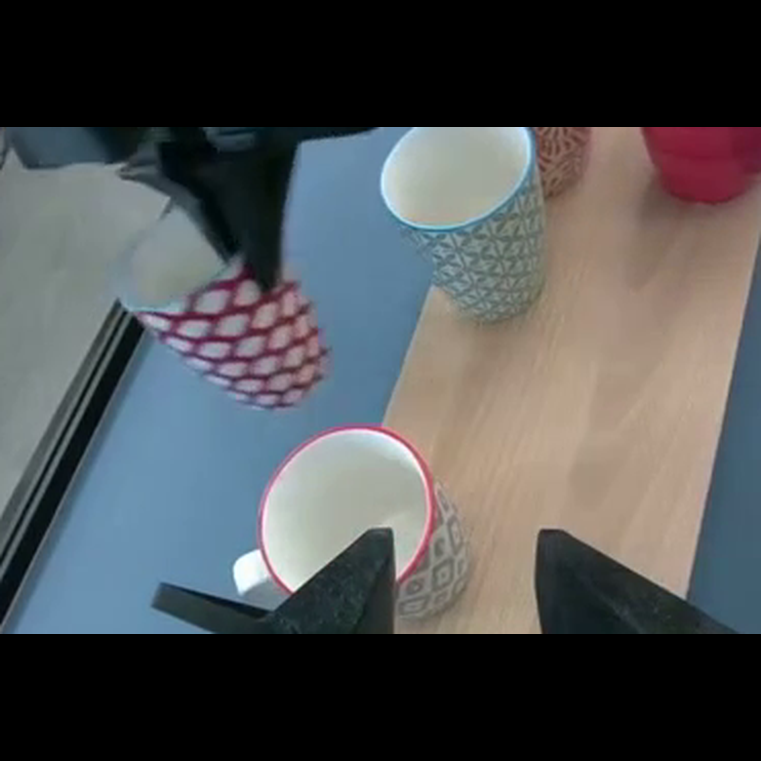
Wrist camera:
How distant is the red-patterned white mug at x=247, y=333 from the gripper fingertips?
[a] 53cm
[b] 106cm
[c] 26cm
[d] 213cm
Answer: [c] 26cm
